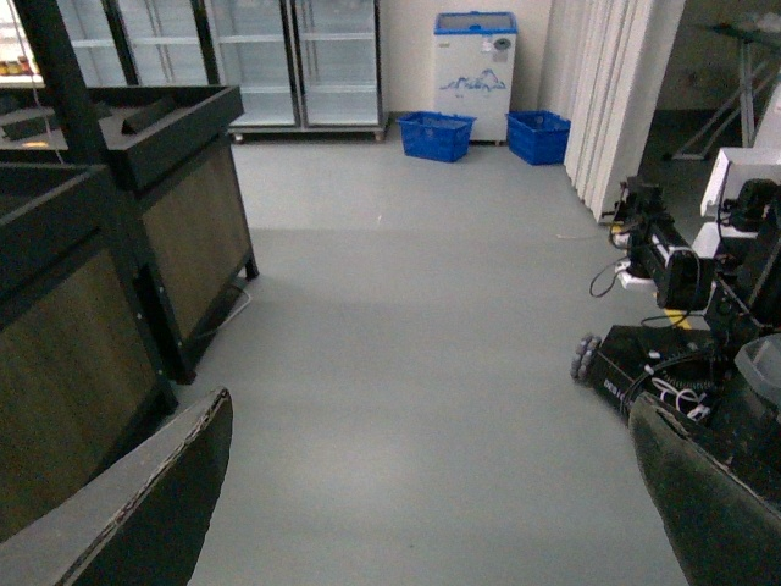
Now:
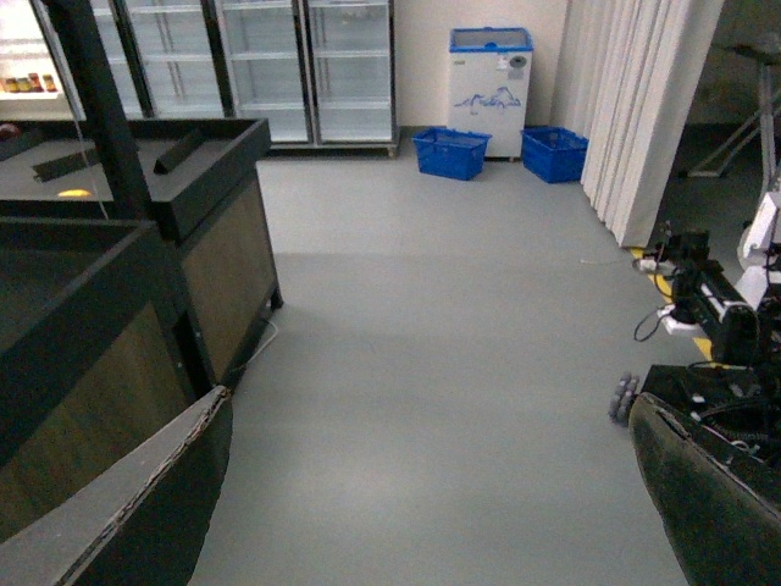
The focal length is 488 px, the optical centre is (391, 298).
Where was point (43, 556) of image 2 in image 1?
on the gripper
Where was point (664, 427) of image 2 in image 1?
on the gripper
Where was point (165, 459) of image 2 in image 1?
on the gripper
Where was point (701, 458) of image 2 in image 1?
on the gripper
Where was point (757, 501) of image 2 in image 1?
on the gripper
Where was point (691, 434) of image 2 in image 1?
on the gripper
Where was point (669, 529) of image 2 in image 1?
on the gripper
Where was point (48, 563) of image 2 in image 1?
on the gripper
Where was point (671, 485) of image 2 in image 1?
on the gripper
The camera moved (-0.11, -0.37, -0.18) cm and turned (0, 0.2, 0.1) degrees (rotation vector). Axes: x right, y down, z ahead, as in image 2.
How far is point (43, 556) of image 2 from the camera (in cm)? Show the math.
Match in image 1: it moves with the camera, so can't triangulate
Depth by eye ≈ 5.9 cm
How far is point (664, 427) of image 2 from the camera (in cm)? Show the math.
Match in image 1: it moves with the camera, so can't triangulate
Depth by eye ≈ 8.8 cm
